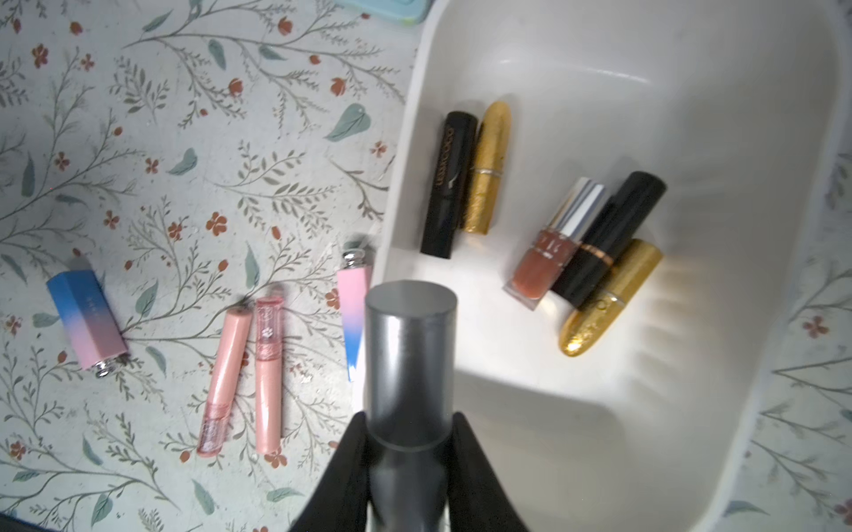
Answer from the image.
the fingertips are the origin. camera axes are x right, y down, z forward. where is the peach gloss tube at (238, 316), in centimetres?
(-12.5, -1.3, 11.7)

Find the displacement vector from the gripper fingertips to the gold lipstick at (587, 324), in centimetres, with components along the camera axes, x right, y down, z forward.
(10.3, -1.5, 8.2)

